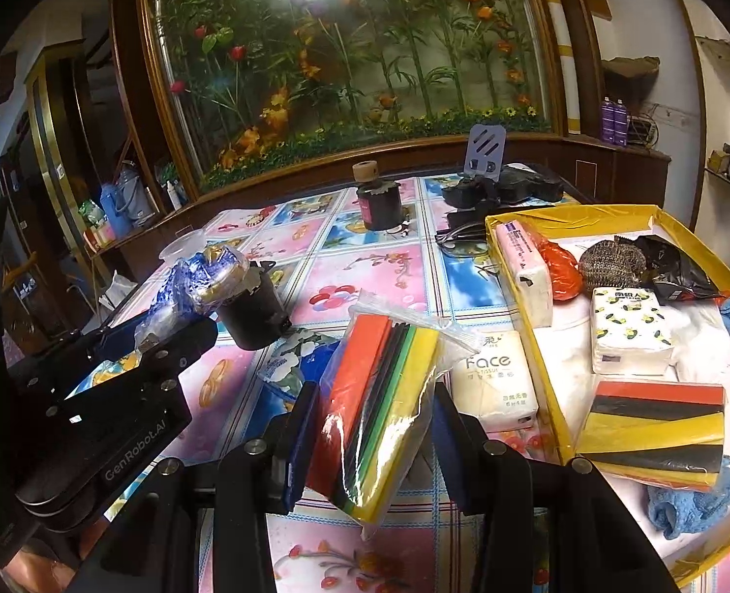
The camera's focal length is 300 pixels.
> How far is the sponge pack at [377, 403] from me, looking through this camera? I need it in centimeters. Answer in a sentence.
That's 10.8 cm.
> Give the depth of the yellow tray at [529, 344] relative to the camera. I need it in centimeters. Tell me briefly.
Maybe 15.6 cm.
> which is nearer, the desk at [377, 276] or the Face tissues at [495, 379]
Tell me briefly.
Going with the Face tissues.
> how much deeper in the frame is point [305, 87] than point [338, 370]
I need it in centimeters. Tell me briefly.
Around 95.4 cm deeper.
